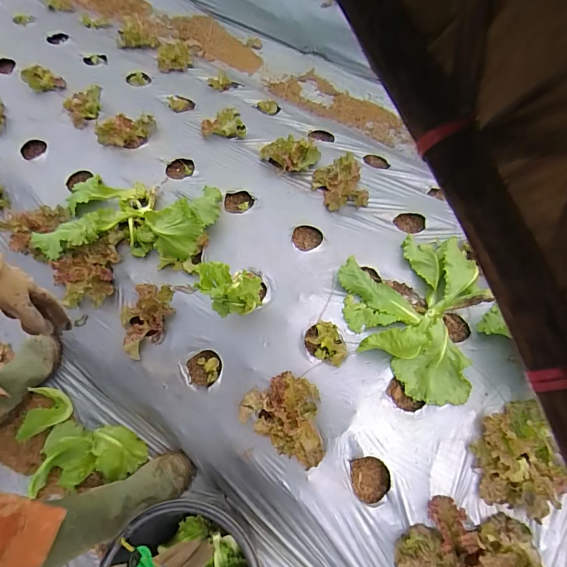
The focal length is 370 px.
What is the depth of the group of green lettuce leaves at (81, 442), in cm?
85.1
